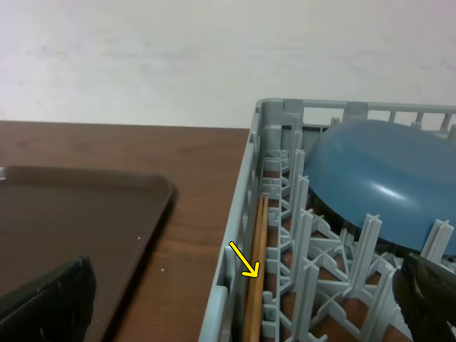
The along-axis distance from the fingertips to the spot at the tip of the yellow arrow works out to 13.6 centimeters.
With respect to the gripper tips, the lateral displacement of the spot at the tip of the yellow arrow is 1.2 centimeters to the right.
